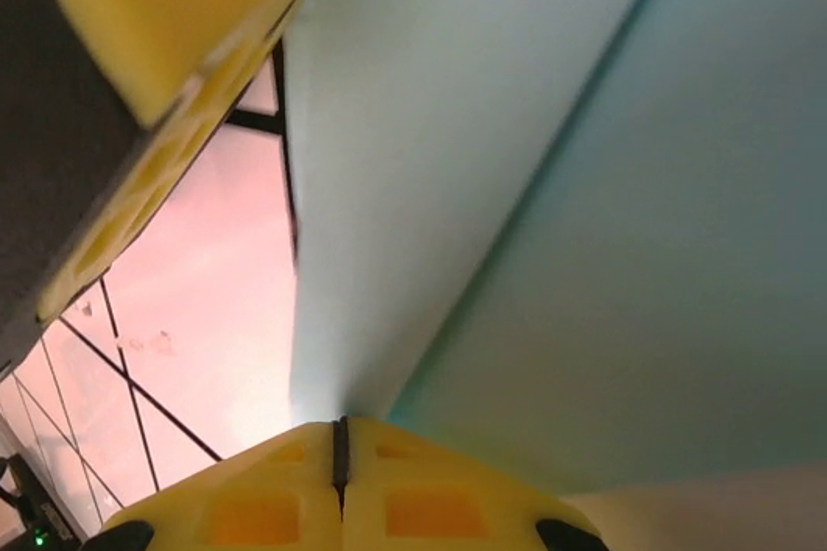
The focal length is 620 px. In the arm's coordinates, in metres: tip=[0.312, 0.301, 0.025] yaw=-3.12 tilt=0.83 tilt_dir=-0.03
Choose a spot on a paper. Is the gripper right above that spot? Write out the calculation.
Paper: pixel (531, 129)
Spot straight below the gripper: (400, 414)
Offset right in the image: about 0.019 m
Offset up in the image: about 0.052 m
Image right, in the arm's axes = (cos(yaw), sin(yaw)) = (cos(-3.12), sin(-3.12)) = (-1.000, -0.022)
Image up, in the arm's axes = (-sin(yaw), cos(yaw)) = (0.022, -1.000)
Move = offset right * image right + offset up * image up = 0.019 * (-1.000, -0.022) + 0.052 * (0.022, -1.000) = (-0.018, -0.052) m
Goal = tip + move = (0.312, 0.301) + (-0.018, -0.052) = (0.294, 0.249) m
Distance to move = sqrt((-0.018)^2 + (-0.052)^2) = 0.055 m
Lined up (within 0.02 m)? 0.055 >= 0.02, so no
